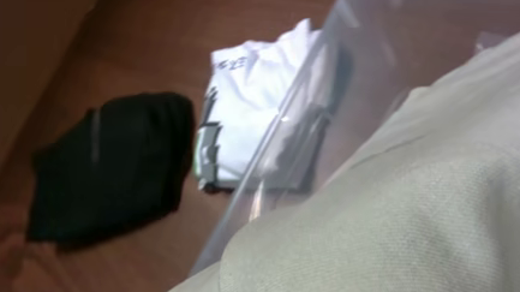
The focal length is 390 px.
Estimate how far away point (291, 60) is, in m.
0.412
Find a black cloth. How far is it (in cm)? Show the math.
Location: (112, 170)
Opposite edges: (105, 236), (118, 99)
Apparent size = sqrt((118 - 105)^2 + (236 - 99)^2) = 138 px
True size: about 18.1 cm
Distance from the camera = focal length * true size / apparent size = 390 * 18.1 / 138 = 51.2 cm
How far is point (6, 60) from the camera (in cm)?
63.8
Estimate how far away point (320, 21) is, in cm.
45.3
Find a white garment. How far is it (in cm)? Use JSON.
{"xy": [435, 230], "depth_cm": 8.7}
